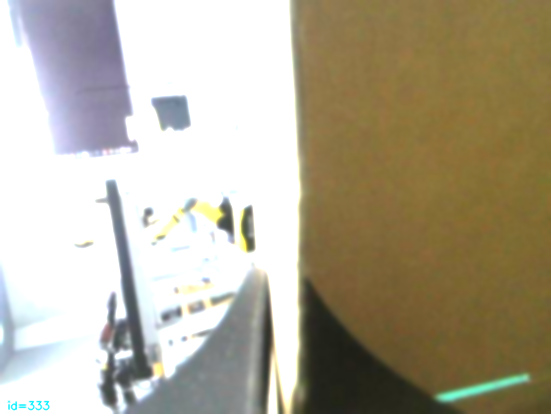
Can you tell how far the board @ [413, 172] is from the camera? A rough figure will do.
approximately 0.1 m

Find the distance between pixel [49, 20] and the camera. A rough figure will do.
approximately 3.8 m

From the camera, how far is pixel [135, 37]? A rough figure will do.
approximately 4.0 m

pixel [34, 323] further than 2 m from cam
yes

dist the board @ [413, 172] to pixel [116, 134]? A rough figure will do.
approximately 4.3 m

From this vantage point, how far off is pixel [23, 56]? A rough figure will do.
approximately 3.8 m

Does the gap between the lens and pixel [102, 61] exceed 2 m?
yes

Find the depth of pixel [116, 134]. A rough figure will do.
approximately 4.1 m

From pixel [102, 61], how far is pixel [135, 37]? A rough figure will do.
approximately 0.4 m

